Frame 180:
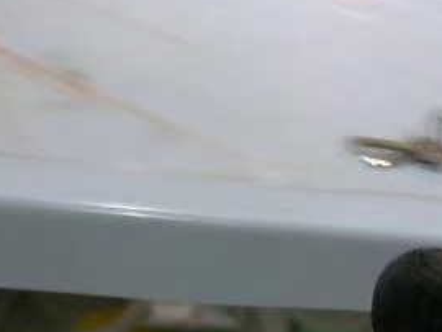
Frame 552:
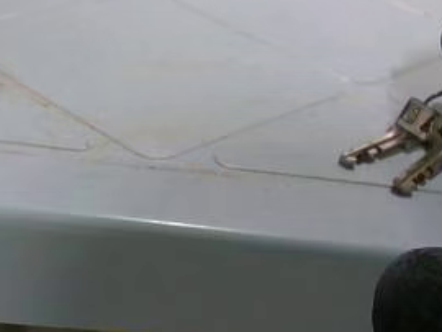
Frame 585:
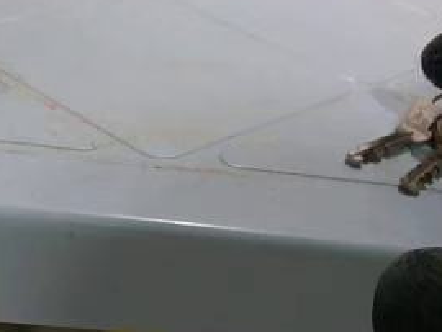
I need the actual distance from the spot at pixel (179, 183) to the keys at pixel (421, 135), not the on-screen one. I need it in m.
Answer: Approximately 0.10 metres.
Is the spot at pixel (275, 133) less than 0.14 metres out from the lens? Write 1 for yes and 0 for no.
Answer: 0
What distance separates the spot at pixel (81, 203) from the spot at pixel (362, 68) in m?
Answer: Approximately 0.16 metres.
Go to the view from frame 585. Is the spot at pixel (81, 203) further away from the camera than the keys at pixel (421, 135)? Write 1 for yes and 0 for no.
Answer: 0
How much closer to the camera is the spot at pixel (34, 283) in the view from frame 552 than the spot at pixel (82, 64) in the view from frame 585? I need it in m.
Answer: 0.07 metres.
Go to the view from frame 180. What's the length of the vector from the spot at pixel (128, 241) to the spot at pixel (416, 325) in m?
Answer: Approximately 0.16 metres.
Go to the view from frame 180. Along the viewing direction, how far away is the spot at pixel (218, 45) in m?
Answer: Approximately 0.43 metres.
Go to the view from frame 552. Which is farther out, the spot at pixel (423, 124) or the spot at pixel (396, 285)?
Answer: The spot at pixel (423, 124).
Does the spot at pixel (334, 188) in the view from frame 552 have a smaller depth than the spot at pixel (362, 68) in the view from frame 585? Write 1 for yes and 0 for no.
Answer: 1
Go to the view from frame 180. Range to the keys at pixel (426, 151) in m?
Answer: Approximately 0.35 metres.
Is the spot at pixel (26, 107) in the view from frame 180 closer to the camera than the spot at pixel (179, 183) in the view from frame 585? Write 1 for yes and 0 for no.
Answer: 0
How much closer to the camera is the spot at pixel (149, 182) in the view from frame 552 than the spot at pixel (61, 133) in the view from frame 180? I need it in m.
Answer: 0.08 metres.
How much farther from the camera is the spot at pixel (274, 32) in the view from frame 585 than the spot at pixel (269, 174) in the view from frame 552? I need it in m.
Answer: 0.10 metres.
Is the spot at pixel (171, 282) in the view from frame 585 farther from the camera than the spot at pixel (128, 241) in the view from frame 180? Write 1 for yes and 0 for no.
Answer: 0
